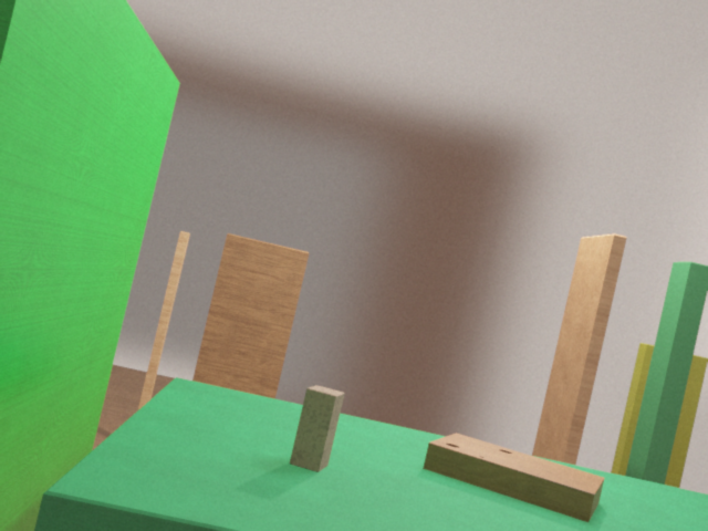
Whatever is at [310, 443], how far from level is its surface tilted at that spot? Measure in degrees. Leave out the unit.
90
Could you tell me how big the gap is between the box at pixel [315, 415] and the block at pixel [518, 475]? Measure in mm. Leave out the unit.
137
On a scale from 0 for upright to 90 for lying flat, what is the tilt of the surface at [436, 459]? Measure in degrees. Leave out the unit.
0
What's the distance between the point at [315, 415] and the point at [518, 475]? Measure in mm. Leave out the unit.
236
